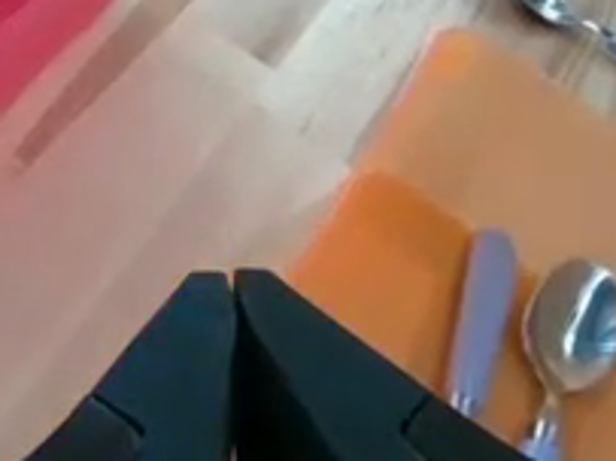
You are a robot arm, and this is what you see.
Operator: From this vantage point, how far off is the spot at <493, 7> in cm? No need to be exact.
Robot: approx. 49 centimetres
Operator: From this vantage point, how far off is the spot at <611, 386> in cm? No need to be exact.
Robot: approx. 36 centimetres
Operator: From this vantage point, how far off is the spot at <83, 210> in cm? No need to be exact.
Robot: approx. 31 centimetres
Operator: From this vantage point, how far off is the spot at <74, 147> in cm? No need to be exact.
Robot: approx. 32 centimetres
